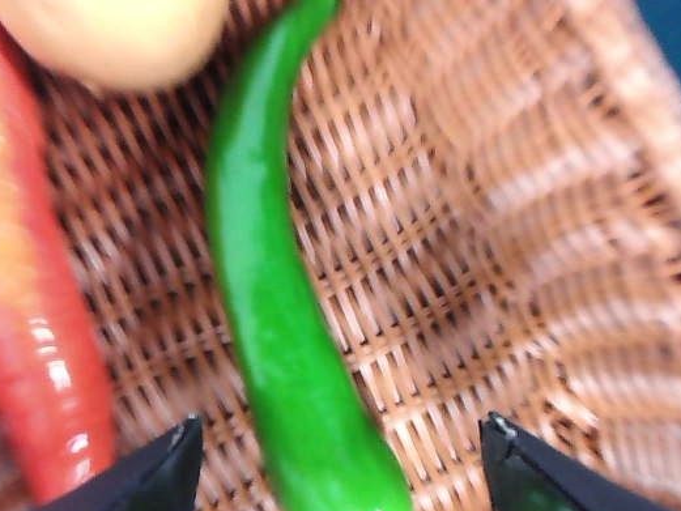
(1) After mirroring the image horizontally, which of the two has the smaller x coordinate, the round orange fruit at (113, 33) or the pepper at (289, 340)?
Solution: the pepper
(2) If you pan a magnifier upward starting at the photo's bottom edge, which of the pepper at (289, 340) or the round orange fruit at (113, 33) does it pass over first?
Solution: the pepper
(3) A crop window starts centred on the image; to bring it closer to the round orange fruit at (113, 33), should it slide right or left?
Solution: left
